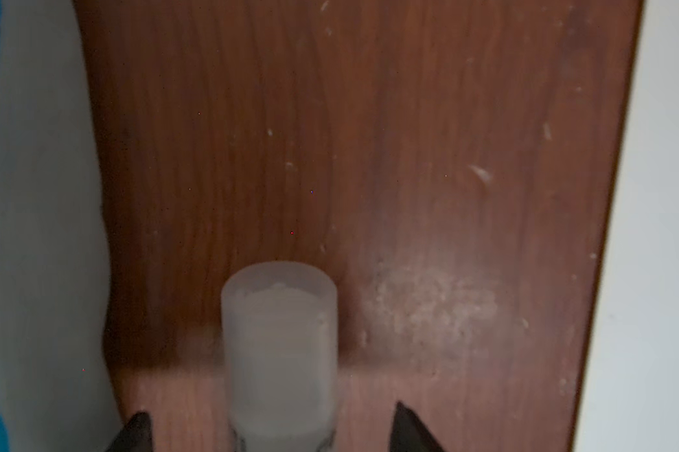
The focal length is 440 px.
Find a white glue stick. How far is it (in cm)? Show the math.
Location: (279, 300)
Endpoints: (229, 408), (336, 408)
Span in the image = 336 - 229 = 107 px
Real span ≈ 2.4 cm
Distance from the camera = focal length · real span / span in the image = 440 · 2.4 / 107 = 9.9 cm
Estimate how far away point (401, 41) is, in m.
0.099
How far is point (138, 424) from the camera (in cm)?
8.8
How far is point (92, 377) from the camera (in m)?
0.096
